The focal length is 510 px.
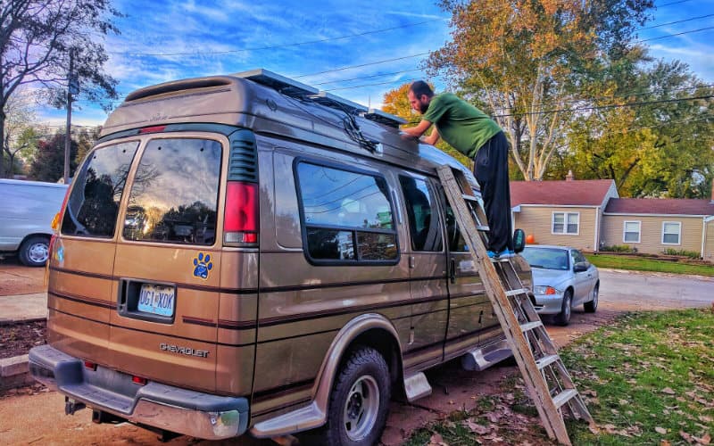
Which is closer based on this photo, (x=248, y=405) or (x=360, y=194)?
(x=248, y=405)

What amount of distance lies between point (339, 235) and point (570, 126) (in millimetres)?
36897

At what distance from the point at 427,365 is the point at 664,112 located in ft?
155

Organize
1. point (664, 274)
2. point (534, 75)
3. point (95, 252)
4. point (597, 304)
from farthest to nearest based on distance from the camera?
point (534, 75) → point (664, 274) → point (597, 304) → point (95, 252)

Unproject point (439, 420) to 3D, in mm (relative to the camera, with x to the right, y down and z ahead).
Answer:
(743, 1780, 4578)

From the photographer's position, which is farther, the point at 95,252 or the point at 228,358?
the point at 95,252

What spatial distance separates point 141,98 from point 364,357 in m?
2.54

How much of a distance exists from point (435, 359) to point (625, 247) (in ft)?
106

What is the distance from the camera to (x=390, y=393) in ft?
13.1

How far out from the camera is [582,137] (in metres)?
37.8

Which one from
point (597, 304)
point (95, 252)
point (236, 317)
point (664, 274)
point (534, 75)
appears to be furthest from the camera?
point (534, 75)

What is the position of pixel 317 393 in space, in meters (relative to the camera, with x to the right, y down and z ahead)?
(-0.26, 1.10, 3.27)

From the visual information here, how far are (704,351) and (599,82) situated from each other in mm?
29791

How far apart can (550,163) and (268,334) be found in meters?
50.0

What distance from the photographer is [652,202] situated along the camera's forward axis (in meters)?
34.6

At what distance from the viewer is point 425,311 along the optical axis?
14.7ft

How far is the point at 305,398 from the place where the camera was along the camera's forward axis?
3227 mm

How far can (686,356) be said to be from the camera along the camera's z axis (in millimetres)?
7234

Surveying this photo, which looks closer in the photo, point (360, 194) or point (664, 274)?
point (360, 194)

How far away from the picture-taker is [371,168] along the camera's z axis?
13.4 feet

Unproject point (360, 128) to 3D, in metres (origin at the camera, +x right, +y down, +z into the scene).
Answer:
(0.03, -0.76, 4.08)

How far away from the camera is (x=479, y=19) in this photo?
32625 millimetres

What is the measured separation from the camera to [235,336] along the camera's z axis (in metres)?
2.77
